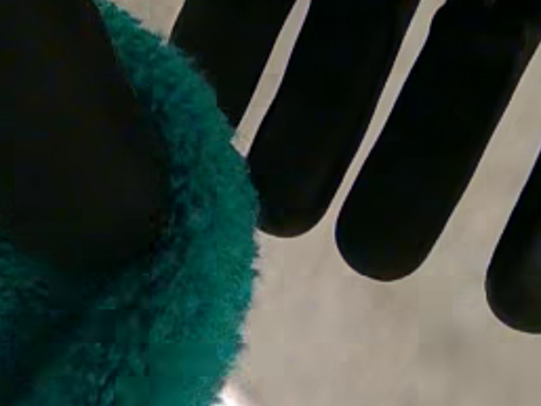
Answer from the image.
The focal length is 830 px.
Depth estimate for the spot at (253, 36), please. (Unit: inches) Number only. 5.3
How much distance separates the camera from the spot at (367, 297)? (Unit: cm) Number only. 67.2
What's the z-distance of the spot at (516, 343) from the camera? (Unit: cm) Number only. 64.0
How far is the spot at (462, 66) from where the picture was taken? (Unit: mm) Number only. 131
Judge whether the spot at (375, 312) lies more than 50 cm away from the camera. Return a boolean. True
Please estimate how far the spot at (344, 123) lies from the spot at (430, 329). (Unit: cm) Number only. 54.7
